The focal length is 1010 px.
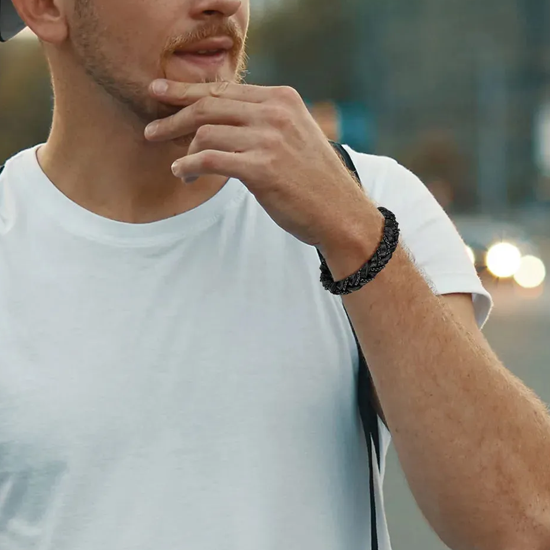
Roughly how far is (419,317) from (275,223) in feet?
1.32

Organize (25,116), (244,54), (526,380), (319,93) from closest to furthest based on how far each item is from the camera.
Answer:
(244,54), (526,380), (25,116), (319,93)

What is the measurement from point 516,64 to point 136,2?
5789 centimetres

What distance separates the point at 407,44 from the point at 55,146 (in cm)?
5773

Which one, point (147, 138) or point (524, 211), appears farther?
point (524, 211)

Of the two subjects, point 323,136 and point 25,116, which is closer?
point 323,136

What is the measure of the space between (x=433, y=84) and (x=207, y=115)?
194 feet

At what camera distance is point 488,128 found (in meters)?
57.5

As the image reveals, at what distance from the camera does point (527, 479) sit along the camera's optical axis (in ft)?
5.75

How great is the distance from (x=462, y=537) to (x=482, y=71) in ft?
191

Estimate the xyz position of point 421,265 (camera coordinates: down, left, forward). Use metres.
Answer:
(-0.02, -0.28, 1.92)

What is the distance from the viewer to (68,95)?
222cm

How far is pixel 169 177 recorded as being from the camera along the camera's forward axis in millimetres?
2104

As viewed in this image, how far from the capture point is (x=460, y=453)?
1718 mm

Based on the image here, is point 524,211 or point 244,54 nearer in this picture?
point 244,54

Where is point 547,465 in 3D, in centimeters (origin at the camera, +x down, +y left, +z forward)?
(34, -48, 179)

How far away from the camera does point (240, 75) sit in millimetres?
2058

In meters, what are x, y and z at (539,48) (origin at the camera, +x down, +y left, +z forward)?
(-12.68, -14.80, 56.78)

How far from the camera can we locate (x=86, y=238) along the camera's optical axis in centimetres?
204

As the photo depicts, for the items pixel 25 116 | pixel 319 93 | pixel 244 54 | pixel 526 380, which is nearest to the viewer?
pixel 244 54

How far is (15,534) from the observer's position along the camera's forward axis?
6.21ft

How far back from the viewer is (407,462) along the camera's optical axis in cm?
175

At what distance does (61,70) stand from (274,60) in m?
58.8
